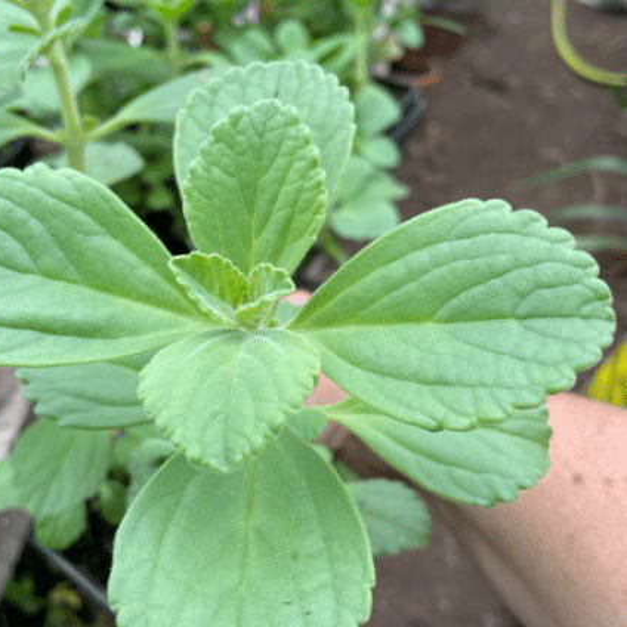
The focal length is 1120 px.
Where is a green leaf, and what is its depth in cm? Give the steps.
Pixel: (460, 315)
Opposite edges: (289, 327), (608, 295)
Size in the image = sqrt((608 - 289)^2 + (327 - 295)^2) = 321 px
Physical size ≈ 8.0 cm
Distance from the camera = focal length * physical size / size in the image = 1120 * 8.0 / 321 = 27.9 cm
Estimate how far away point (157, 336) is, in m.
0.307
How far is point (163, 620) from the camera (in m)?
0.297
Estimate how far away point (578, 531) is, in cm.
37.1
